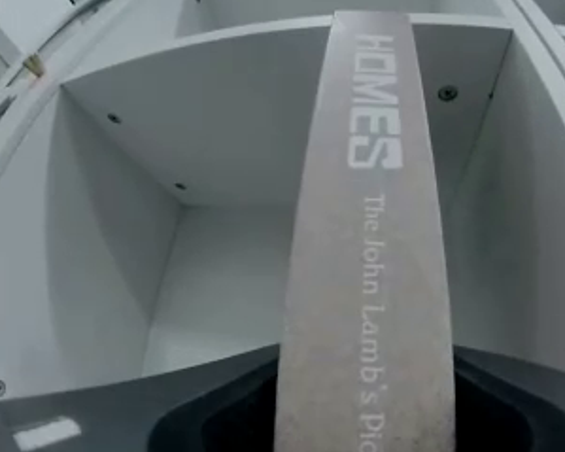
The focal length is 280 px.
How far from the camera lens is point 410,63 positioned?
98 mm

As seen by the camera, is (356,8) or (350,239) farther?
(356,8)

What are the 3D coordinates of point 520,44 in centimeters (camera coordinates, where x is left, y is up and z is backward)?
(-13.5, 11.0, -11.0)

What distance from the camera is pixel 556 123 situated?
0.289 ft

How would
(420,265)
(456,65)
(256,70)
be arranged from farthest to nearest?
(256,70)
(456,65)
(420,265)

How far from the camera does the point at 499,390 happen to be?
5.0 cm

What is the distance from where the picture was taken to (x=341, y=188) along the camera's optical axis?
3.49 inches

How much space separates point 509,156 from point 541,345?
0.397 feet

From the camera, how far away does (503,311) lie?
6.33 inches

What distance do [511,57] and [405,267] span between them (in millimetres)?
168

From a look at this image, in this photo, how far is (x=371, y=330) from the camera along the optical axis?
0.230 feet

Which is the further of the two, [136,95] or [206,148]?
[206,148]

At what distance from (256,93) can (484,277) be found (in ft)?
0.82

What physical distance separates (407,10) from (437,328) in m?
0.50

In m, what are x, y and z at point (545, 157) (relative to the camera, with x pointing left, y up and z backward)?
(-0.130, 0.033, -0.101)

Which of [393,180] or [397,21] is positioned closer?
[393,180]

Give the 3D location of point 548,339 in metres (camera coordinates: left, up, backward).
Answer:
(-0.127, -0.063, -0.099)

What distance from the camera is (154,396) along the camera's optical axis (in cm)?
6.3

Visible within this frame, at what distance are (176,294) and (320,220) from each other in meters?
0.35

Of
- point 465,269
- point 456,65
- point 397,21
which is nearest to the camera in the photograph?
point 397,21

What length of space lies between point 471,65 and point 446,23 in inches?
1.45

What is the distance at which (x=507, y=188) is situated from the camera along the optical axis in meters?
0.15

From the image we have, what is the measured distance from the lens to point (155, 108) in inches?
10.54
